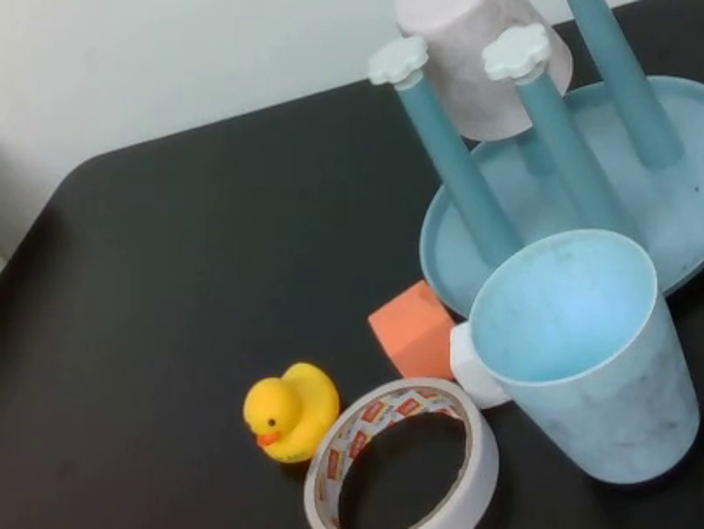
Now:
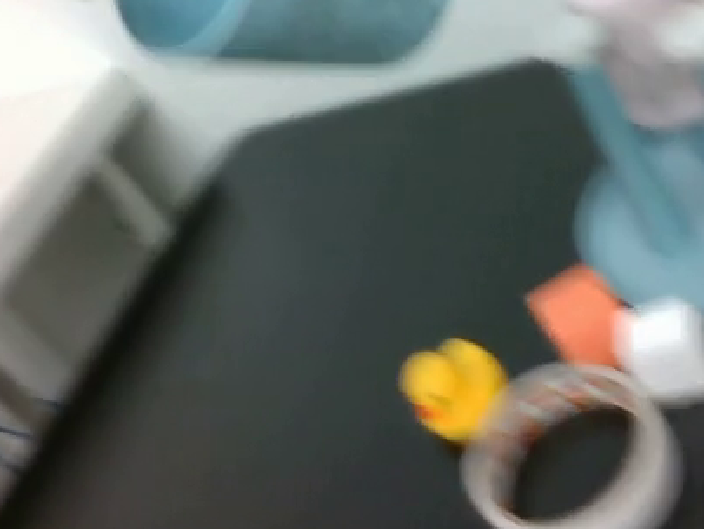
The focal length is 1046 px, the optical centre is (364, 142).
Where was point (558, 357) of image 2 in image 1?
[395, 376]
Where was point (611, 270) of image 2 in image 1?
[444, 286]
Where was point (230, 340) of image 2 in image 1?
[67, 376]
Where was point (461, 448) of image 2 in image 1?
[303, 471]
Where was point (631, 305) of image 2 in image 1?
[464, 318]
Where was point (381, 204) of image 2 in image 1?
[223, 228]
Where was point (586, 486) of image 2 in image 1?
[423, 499]
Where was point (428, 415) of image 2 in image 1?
[270, 441]
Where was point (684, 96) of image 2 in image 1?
[506, 110]
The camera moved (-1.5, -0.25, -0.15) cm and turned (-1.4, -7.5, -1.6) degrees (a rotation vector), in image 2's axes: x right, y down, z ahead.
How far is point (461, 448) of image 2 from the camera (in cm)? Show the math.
Match in image 1: (303, 471)
Lens distortion: small
With the camera's turn undone = (303, 471) rotated by (1.4, 7.5, 1.6) degrees = (431, 443)
Shift in x = 431 − 461 = -30 px
Pixels from centre = 431 − 364 = 67 px
Depth = (focal length × move right − pixels from centre × move ahead) / shift = (1046 × (-1.5) − 67 × (-0.15)) / (-30) = (-1569 − (-10.05)) / (-30) = -1558.95 / (-30) = 52.0 cm
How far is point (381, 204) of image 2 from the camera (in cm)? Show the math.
Match in image 1: (223, 228)
Lens distortion: small
With the camera's turn undone = (223, 228) rotated by (1.4, 7.5, 1.6) degrees = (359, 200)
Shift in x = 359 − 381 = -22 px
Pixels from centre = 359 − 364 = -5 px
Depth = (focal length × move right − pixels from centre × move ahead) / shift = (1046 × (-1.5) − (-5) × (-0.15)) / (-22) = (-1569 − 0.75) / (-22) = -1569.75 / (-22) = 71.4 cm
